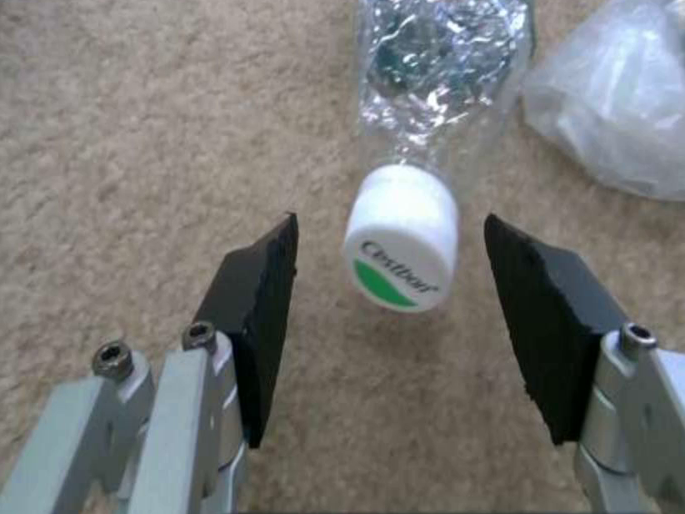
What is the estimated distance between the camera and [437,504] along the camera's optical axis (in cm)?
11.8

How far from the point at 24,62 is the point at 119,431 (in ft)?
0.569

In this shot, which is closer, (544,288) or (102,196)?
(544,288)

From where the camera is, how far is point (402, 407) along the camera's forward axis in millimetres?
129

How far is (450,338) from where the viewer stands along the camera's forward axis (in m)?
0.139

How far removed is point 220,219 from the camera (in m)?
0.155

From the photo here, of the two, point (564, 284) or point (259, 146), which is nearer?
point (564, 284)

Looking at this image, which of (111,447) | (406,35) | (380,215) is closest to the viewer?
(111,447)

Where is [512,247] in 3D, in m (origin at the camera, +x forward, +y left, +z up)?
(0.111, -0.047, 0.002)

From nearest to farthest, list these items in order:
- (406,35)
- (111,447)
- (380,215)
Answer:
(111,447)
(380,215)
(406,35)

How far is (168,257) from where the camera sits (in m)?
0.147

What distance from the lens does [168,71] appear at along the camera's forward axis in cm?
18.6

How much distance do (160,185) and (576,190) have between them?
6.70 inches

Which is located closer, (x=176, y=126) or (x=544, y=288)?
(x=544, y=288)

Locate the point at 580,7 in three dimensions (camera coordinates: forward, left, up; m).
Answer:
(0.222, -0.135, 0.107)

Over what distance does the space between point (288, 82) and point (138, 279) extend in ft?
0.299

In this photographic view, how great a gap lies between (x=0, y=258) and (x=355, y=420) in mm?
130

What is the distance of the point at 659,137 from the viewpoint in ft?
0.444

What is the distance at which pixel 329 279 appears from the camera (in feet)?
0.480

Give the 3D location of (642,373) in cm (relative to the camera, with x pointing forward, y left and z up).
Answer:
(6.9, -5.3, -1.5)

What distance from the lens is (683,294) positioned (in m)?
0.148

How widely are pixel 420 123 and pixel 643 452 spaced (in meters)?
0.089
